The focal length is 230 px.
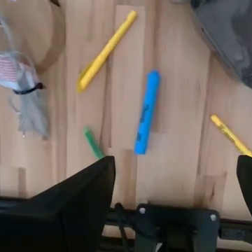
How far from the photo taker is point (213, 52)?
11.88 inches

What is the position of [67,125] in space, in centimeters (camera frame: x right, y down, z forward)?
(-8.9, 0.0, 36.9)

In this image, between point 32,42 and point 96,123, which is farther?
point 96,123

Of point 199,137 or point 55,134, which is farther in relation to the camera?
point 55,134

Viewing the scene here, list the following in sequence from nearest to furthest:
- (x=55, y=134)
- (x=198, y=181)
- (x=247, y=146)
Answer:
(x=247, y=146)
(x=198, y=181)
(x=55, y=134)

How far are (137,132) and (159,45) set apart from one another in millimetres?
131

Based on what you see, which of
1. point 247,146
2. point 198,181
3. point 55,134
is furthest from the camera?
point 55,134

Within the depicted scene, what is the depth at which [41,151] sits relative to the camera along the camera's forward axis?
38.6 centimetres

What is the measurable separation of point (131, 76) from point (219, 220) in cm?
26.1

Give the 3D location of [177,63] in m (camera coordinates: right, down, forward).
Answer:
(0.073, -0.089, 0.315)

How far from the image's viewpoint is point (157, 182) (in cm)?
35.4

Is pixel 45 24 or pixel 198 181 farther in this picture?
pixel 198 181

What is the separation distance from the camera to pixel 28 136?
15.18 inches

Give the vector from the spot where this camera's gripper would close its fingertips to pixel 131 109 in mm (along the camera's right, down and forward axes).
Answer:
(-17, -45, 235)

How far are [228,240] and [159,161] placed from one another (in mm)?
165

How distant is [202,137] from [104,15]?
0.224 m

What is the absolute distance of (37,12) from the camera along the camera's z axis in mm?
313

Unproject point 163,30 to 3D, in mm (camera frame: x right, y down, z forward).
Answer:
(52, -133, 312)

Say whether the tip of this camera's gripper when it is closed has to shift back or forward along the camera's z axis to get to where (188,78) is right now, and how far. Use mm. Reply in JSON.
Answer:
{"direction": "forward", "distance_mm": 209}

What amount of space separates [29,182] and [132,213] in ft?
0.587

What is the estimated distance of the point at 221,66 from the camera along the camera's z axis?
0.303 meters

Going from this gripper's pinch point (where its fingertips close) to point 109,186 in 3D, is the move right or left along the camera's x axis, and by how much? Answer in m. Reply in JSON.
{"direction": "left", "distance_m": 0.032}

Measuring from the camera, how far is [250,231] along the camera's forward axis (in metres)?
0.317

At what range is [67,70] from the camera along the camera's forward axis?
353 millimetres

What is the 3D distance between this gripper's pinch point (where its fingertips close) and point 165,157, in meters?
0.241

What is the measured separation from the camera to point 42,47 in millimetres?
320

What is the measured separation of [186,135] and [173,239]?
15.2 cm
